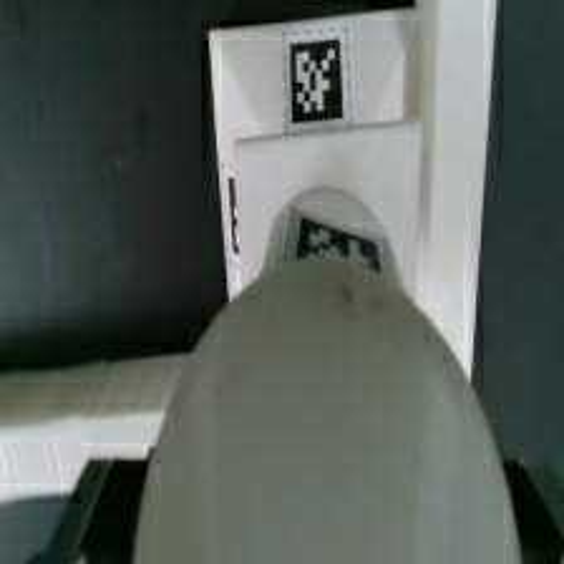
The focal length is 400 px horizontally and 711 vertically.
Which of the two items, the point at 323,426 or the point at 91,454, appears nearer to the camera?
the point at 323,426

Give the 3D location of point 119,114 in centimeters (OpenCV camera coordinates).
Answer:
(-7.4, -4.1, 17.8)

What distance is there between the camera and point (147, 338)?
0.200 meters

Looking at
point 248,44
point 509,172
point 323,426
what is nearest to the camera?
point 323,426

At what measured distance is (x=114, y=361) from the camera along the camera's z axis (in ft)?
0.665

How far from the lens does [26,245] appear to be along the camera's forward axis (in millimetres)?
191

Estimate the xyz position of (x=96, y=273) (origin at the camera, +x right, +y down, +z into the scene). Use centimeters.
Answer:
(-9.2, -0.1, 19.3)

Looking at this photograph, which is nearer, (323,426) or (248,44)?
(323,426)

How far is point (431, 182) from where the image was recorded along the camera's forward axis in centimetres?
15.3

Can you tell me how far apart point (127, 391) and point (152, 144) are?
0.066 meters

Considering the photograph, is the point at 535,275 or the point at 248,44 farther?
the point at 535,275

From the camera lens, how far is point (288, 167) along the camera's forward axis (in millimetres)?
118

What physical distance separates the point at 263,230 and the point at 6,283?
149 mm

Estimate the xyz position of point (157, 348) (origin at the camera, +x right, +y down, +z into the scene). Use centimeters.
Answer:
(-6.5, 2.0, 20.2)

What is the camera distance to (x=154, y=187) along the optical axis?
18.5 centimetres

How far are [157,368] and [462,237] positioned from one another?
0.142m

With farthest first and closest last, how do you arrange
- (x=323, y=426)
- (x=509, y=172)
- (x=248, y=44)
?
(x=509, y=172)
(x=248, y=44)
(x=323, y=426)

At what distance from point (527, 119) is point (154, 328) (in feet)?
0.599

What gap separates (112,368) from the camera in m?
0.199

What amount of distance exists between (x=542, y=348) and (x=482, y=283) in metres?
0.039

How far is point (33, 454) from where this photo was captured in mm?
179

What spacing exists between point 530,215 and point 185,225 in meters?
0.162

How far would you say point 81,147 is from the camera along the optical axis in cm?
18.1
